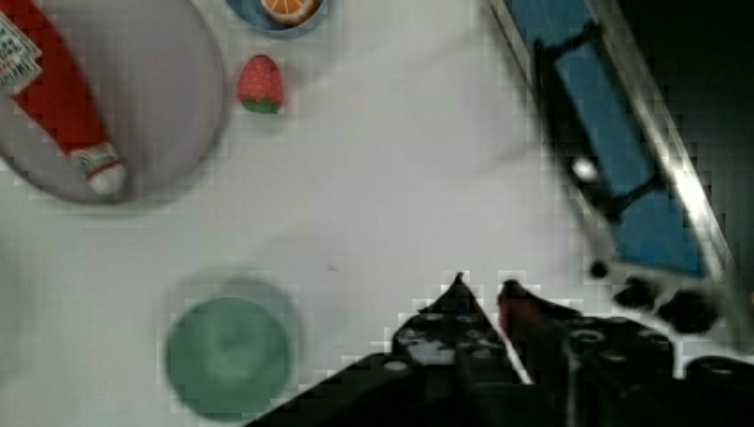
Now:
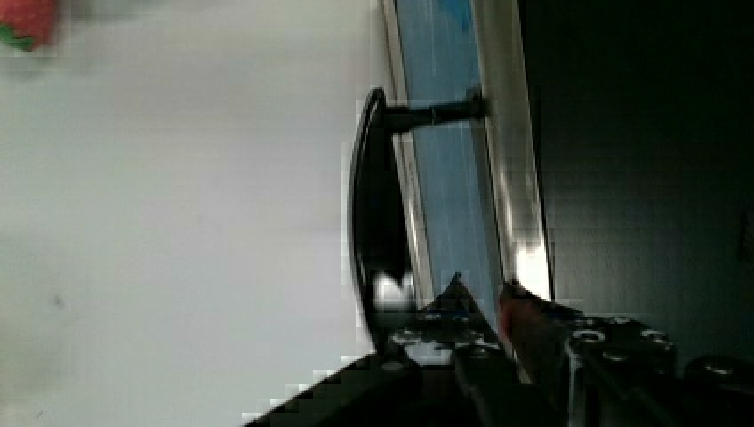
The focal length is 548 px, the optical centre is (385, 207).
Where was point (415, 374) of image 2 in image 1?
on the gripper
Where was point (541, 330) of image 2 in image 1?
on the gripper
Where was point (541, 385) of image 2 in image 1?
on the gripper
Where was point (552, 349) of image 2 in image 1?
on the gripper
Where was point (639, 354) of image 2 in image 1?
on the gripper
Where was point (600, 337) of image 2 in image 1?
on the gripper
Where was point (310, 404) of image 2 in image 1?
on the gripper
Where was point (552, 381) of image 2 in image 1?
on the gripper
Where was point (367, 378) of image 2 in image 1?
on the gripper
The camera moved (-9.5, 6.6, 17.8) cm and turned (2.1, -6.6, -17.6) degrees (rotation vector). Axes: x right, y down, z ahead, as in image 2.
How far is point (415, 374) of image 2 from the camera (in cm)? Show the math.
In image 1: it moves with the camera, so can't triangulate
Depth by eye ≈ 10.9 cm
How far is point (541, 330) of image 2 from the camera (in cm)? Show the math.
In image 1: it moves with the camera, so can't triangulate
Depth by eye ≈ 13.8 cm
